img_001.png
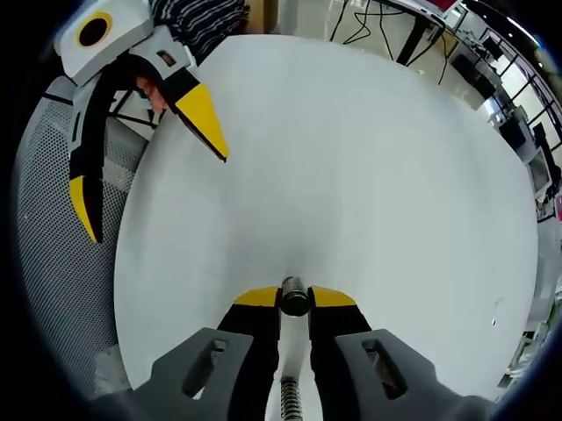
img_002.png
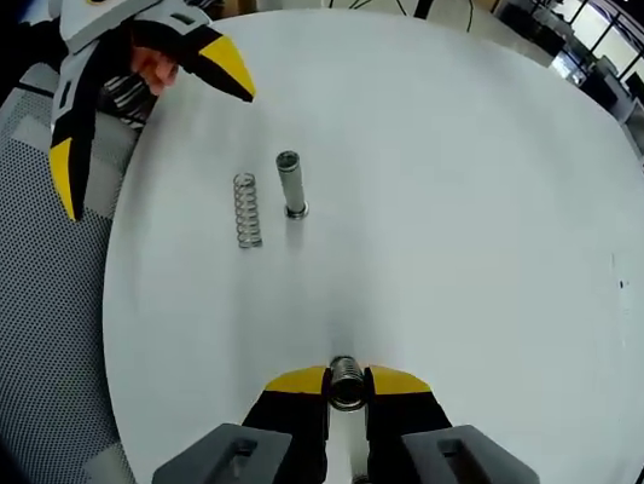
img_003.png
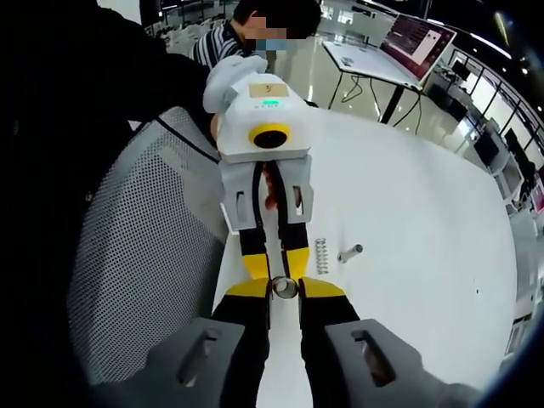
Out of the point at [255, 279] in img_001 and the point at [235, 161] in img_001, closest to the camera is the point at [255, 279] in img_001.
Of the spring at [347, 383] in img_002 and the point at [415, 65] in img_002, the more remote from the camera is the point at [415, 65] in img_002.
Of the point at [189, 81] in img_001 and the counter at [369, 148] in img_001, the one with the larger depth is the counter at [369, 148] in img_001.
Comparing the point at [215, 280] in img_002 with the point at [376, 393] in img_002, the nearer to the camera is the point at [376, 393] in img_002.
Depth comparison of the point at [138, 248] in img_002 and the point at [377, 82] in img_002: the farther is the point at [377, 82] in img_002.
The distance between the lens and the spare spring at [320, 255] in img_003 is 24.6 cm.
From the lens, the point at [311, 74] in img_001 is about 20.2 cm away.
